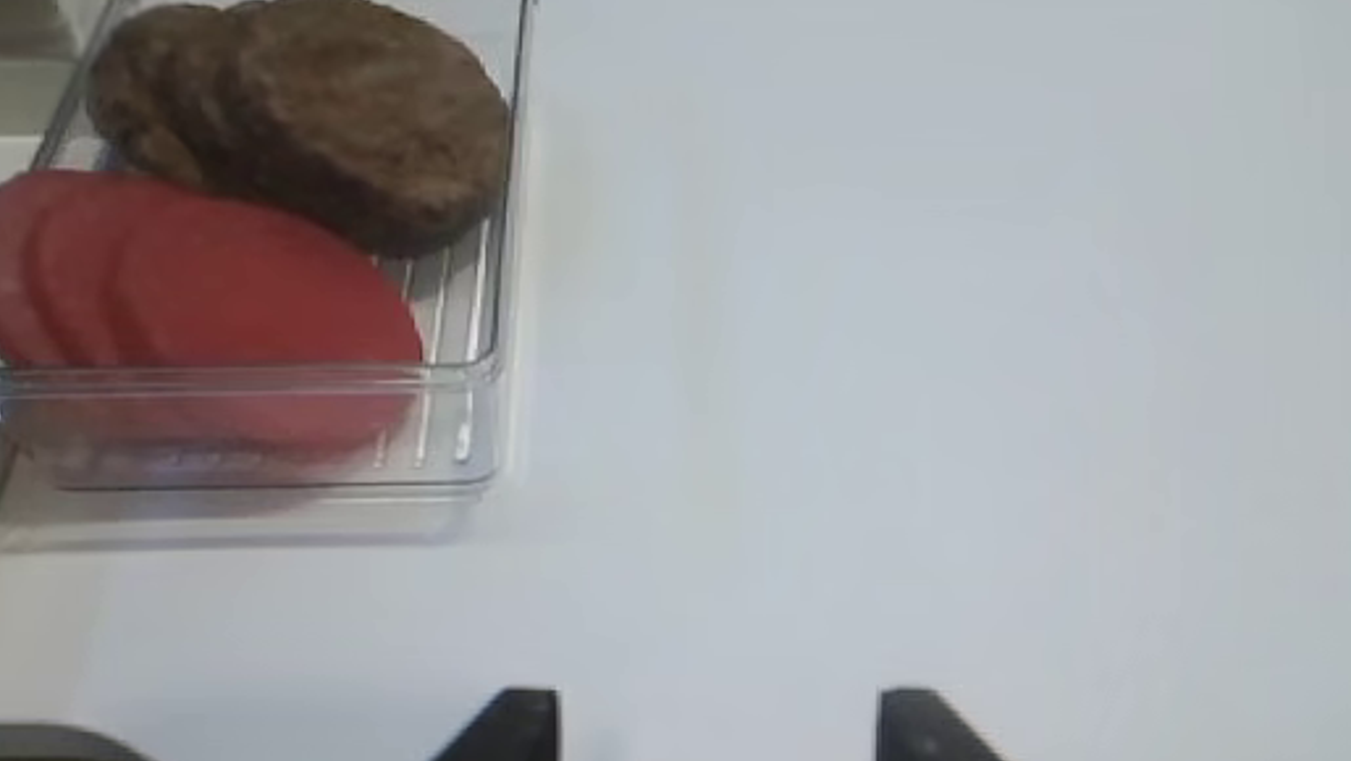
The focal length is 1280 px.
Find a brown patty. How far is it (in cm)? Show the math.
Position in the image: (373, 119)
Endpoints: (234, 55), (499, 188)
Span in pixels = √((499 − 234)² + (188 − 55)²) = 297 px
True span ≈ 8.3 cm
Distance from the camera = focal length × true span / span in pixels = 1280 × 8.3 / 297 = 35.8 cm
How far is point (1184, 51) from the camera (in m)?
0.497
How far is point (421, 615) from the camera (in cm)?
32.5
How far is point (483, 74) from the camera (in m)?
0.420
